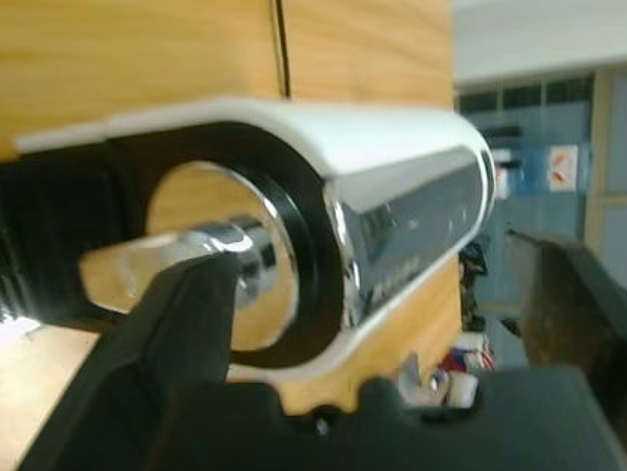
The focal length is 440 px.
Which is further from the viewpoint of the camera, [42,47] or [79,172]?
[42,47]

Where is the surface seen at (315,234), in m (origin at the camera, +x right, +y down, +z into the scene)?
(0.001, 0.000, 0.141)

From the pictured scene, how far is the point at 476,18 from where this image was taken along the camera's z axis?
1.93 meters

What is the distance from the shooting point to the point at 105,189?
0.19 meters

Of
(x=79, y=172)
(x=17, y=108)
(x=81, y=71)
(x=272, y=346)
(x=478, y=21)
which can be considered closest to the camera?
(x=272, y=346)

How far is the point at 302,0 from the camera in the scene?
47.9cm

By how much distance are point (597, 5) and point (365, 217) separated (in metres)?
2.12

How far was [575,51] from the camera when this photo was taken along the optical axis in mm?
1777

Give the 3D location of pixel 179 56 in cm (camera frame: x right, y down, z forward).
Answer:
(-9.7, -13.0, 35.1)

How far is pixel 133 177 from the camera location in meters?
0.18

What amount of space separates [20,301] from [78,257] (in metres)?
0.05

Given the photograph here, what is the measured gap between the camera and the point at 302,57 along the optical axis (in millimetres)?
481

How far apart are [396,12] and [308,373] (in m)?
0.66

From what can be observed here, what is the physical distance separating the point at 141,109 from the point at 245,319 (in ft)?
0.74

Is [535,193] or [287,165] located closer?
[287,165]

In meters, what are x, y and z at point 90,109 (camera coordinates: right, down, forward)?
(-0.135, -0.075, 0.294)

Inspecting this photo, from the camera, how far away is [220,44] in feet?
1.27

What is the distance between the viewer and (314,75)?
1.647 ft

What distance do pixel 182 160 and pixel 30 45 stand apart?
16.8 centimetres

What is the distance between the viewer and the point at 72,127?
28.5cm

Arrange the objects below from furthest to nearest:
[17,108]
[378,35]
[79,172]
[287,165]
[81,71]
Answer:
1. [378,35]
2. [81,71]
3. [17,108]
4. [79,172]
5. [287,165]

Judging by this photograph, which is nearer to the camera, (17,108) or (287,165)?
(287,165)

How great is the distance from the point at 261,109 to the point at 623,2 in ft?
6.96
